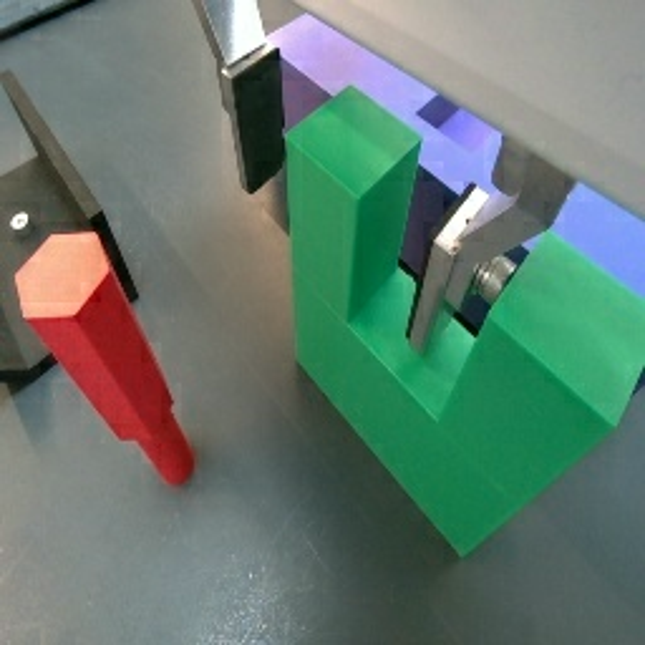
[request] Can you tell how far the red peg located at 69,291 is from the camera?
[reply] I'd estimate 9.2 cm.
